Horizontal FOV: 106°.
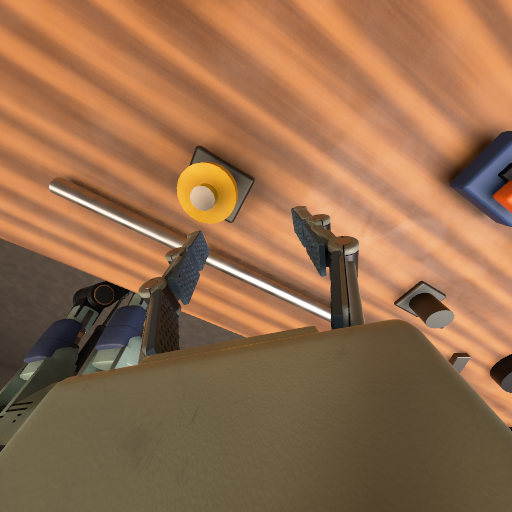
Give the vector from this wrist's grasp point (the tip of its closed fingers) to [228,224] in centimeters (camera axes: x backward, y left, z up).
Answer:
(-9.2, 3.1, 2.8)

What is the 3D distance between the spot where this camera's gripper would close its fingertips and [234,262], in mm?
110

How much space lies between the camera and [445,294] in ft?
1.001

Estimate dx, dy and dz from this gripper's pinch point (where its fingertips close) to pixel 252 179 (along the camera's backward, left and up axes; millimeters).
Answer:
(-42, -3, 69)

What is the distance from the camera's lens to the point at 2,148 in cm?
22.6

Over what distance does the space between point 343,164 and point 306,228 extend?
140 mm

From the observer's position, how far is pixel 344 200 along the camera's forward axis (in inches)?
9.48

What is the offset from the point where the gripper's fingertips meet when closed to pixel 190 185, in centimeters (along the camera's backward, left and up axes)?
(-0.9, 5.4, 5.0)

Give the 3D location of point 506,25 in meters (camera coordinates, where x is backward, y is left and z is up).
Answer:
(-0.166, -0.215, 0.198)

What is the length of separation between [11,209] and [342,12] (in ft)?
1.453

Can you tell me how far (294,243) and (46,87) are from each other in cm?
31.9

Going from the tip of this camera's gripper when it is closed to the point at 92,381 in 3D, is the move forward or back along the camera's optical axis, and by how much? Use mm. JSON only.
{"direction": "back", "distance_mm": 121}

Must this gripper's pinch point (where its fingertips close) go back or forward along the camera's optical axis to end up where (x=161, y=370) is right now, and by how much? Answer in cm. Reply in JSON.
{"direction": "back", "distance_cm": 12.3}

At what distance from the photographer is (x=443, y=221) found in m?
0.249

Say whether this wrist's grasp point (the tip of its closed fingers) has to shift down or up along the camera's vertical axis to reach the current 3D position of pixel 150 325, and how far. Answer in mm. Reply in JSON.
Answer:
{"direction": "down", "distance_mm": 47}

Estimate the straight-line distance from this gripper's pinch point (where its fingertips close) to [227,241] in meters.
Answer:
0.110

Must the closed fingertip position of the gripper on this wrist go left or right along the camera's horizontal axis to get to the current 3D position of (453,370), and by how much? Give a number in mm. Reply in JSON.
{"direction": "right", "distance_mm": 41}

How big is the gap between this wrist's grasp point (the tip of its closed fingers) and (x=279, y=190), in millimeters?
101

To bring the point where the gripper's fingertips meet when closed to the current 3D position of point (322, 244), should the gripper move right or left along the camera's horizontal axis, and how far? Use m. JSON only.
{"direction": "right", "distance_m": 0.045}

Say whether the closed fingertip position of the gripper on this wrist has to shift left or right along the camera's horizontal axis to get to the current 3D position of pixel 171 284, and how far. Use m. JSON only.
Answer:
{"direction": "left", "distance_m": 0.047}
